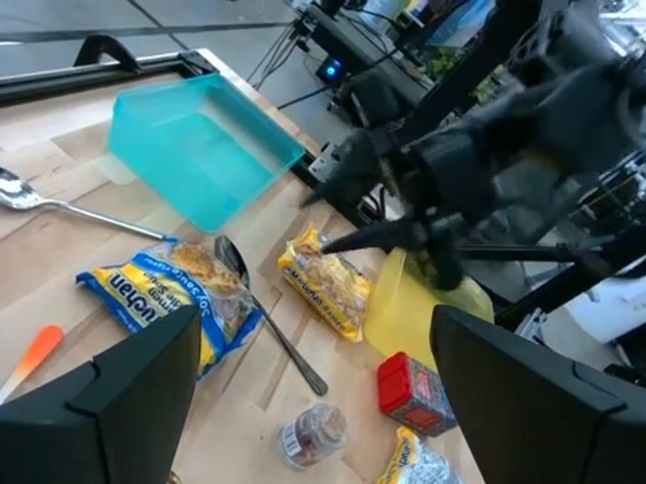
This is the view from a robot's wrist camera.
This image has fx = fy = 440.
Input: Would it be incorrect to say the packet located at (323, 276) sits farther from the lens than the small jar located at (311, 437)?
Output: no
Input: When painting this scene from back to front, would the packet located at (323, 276) be painted before the small jar located at (311, 437)?
Output: yes
